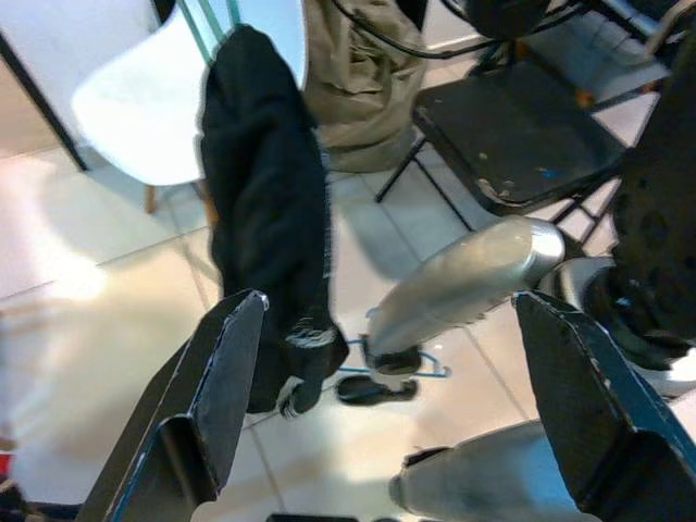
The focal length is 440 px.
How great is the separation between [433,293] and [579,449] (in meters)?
0.399

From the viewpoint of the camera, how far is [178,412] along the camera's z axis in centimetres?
6.9

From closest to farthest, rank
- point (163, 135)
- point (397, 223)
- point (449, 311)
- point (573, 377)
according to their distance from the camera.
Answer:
point (573, 377)
point (449, 311)
point (163, 135)
point (397, 223)

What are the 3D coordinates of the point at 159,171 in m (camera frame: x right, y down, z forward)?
(-0.338, -0.158, 0.784)

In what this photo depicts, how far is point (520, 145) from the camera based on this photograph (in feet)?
2.938

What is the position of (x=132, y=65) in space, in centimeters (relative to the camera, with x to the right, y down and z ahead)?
(-45.2, -40.3, 91.4)

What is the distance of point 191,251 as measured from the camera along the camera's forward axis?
3.782ft

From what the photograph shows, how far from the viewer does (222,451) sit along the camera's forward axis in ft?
0.262

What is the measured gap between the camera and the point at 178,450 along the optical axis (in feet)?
0.236

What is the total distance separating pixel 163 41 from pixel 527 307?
106.5 cm

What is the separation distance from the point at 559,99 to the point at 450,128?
0.265 metres

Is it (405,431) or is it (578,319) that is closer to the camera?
(578,319)

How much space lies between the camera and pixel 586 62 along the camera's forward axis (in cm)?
100.8

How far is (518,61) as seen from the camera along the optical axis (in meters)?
1.072

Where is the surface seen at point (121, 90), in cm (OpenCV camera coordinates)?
(-46.0, -34.0, 88.6)

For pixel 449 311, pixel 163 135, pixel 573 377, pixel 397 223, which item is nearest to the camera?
pixel 573 377

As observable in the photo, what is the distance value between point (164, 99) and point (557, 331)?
971mm

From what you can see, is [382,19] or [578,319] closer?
[578,319]

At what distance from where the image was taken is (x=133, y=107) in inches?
34.51

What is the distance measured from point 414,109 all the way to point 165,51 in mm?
549

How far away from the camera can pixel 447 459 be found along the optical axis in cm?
46.7

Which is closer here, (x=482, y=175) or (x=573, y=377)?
(x=573, y=377)
